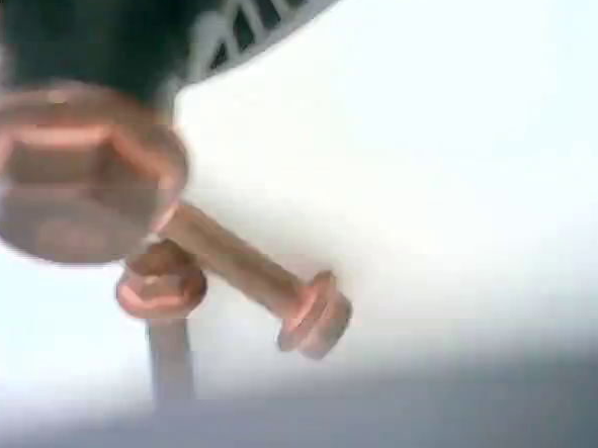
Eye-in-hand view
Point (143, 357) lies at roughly 203 millimeters from the camera.
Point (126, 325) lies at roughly 209 millimeters from the camera.
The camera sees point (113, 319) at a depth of 210 millimeters.
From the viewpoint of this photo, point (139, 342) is 206 millimeters away.
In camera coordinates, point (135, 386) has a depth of 195 millimeters.
